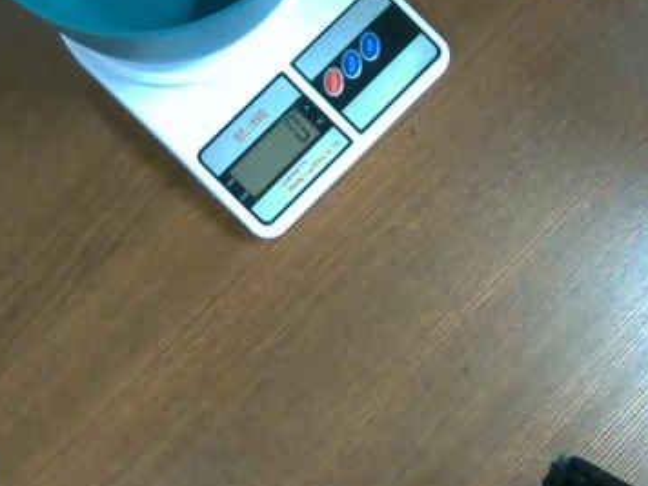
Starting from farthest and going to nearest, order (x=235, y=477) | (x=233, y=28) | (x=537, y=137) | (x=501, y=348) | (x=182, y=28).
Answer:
1. (x=537, y=137)
2. (x=501, y=348)
3. (x=235, y=477)
4. (x=233, y=28)
5. (x=182, y=28)

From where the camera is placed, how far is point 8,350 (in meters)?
0.318

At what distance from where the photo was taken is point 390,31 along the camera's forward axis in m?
0.342

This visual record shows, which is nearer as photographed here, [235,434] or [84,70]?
[235,434]

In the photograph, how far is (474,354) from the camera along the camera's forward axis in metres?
0.331

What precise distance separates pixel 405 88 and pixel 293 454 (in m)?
0.212

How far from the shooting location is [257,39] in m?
0.328

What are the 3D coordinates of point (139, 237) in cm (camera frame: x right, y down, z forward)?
(-10.7, -0.3, 33.3)

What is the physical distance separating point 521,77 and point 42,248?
0.297 metres

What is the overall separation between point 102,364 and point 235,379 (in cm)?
7.5

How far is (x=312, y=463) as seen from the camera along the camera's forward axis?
12.42 inches

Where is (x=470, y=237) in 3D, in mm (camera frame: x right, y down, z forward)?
(82, -3, 343)

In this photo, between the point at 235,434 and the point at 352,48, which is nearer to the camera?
the point at 235,434

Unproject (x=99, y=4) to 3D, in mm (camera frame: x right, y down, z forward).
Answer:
(-122, -128, 315)

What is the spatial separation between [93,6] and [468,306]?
262 millimetres

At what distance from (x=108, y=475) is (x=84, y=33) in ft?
0.740

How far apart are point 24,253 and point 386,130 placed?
222 millimetres

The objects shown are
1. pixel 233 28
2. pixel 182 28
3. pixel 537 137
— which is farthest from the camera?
pixel 537 137

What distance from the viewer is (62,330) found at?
1.055 feet

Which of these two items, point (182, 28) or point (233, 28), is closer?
point (182, 28)

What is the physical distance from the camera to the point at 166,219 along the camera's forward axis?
1.102 ft

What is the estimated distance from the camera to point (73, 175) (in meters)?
0.338

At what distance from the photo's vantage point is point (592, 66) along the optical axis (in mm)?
365
